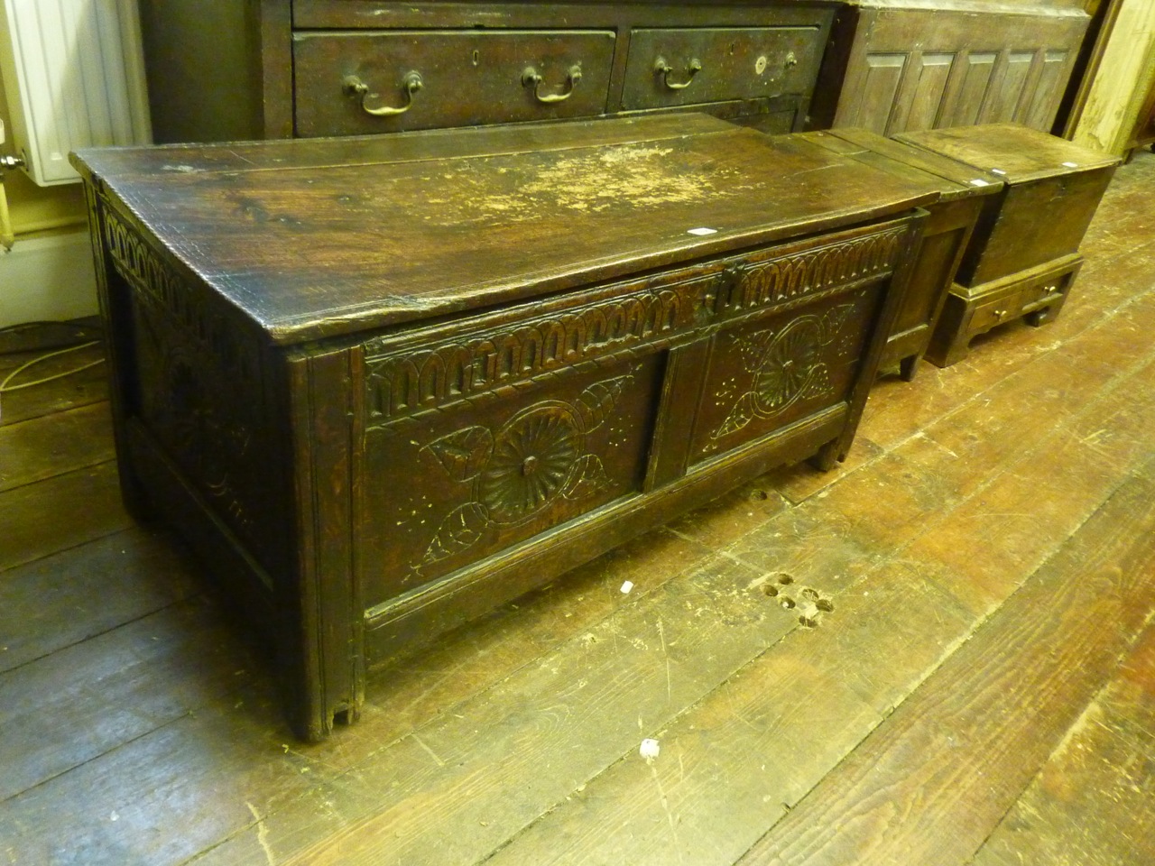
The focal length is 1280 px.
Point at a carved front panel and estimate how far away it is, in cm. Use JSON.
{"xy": [502, 471], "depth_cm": 193.7}
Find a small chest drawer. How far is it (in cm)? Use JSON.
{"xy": [446, 78], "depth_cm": 229.0}
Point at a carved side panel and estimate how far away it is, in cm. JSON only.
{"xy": [195, 384], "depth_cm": 189.4}
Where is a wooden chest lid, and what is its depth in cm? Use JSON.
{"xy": [471, 214], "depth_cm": 193.9}
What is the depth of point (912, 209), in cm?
240.3
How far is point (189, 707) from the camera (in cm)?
195.0
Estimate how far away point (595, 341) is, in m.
1.916
